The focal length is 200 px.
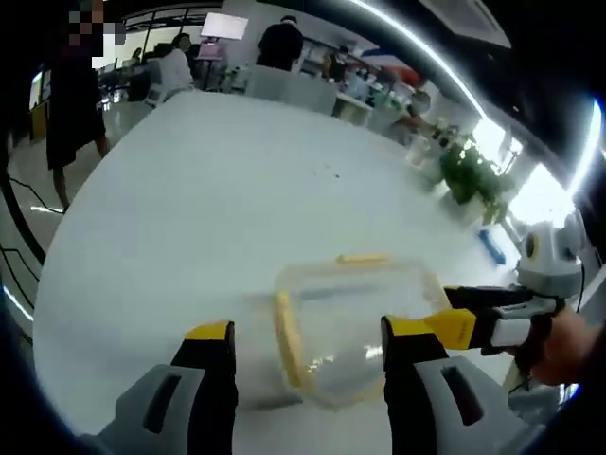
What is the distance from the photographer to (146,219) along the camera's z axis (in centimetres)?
19.2

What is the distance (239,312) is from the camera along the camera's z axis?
17.1cm

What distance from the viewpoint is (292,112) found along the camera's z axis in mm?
730

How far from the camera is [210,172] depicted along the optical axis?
11.61 inches

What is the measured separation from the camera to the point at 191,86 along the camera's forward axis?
136.5cm

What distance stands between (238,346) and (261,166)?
0.991 ft

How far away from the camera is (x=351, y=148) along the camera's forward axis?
0.622 m

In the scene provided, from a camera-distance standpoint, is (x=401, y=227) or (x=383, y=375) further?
(x=401, y=227)

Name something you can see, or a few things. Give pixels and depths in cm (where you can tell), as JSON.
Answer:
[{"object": "white worktop", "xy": [207, 189], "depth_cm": 26.6}, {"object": "yellow latch", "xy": [286, 336]}]

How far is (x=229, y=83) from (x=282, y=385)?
11.761ft

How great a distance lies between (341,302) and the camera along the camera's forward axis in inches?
8.56

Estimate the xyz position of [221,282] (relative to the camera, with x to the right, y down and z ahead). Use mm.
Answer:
(-89, 56, 185)

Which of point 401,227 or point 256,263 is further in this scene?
point 401,227

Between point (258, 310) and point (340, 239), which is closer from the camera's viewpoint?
point (258, 310)

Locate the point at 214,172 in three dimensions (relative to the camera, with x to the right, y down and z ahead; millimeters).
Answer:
(-156, -92, 298)

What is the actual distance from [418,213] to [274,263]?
410 mm

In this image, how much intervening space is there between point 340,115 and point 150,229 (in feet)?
12.536

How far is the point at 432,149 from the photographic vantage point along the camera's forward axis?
2.429 ft
